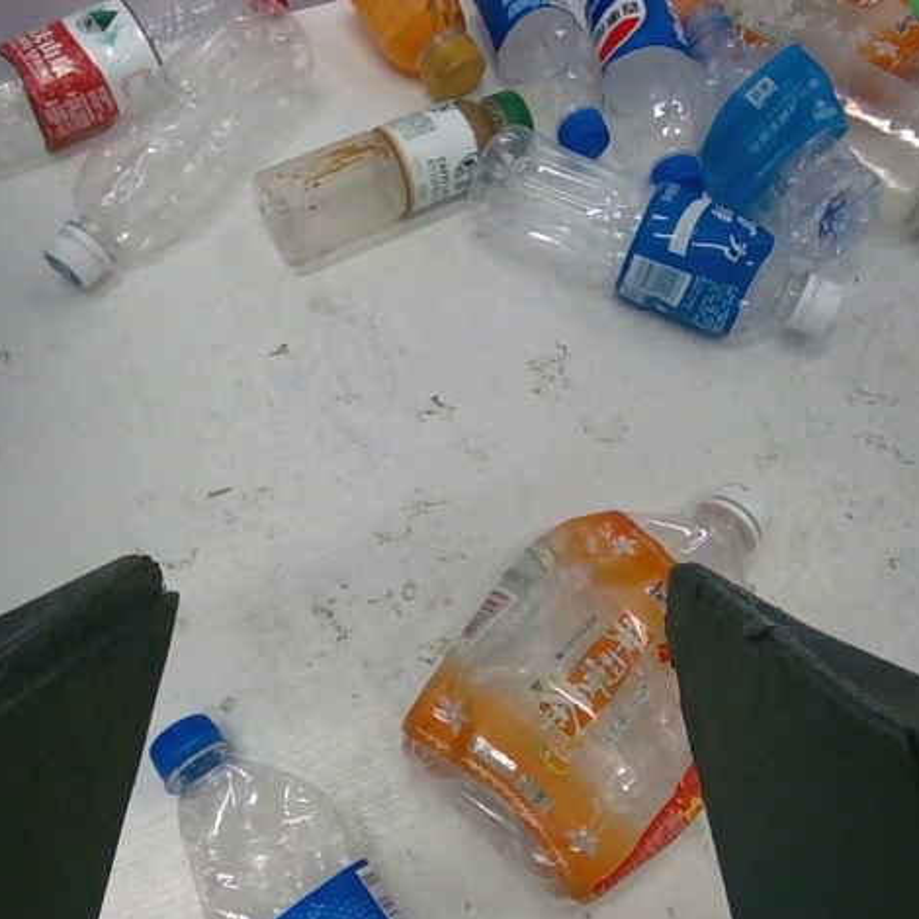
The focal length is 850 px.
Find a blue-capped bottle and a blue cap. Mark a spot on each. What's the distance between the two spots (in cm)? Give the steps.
Blue-capped bottle: pixel (288, 880), depth: about 32.4 cm
Blue cap: pixel (581, 135), depth: about 51.7 cm
Offset across the image: about 39.3 cm
Depth offset = 51.7 - 32.4 = 19.3 cm
Total distance = sqrt(offset across the image^2 + depth offset^2) = sqrt(39.3^2 + 19.3^2) = 43.8 cm
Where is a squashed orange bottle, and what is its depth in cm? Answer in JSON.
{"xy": [413, 47], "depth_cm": 55.0}
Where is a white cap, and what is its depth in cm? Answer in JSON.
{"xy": [75, 253], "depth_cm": 46.7}
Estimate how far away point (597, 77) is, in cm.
54.2
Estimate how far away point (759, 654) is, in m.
0.10
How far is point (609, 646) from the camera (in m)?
0.36
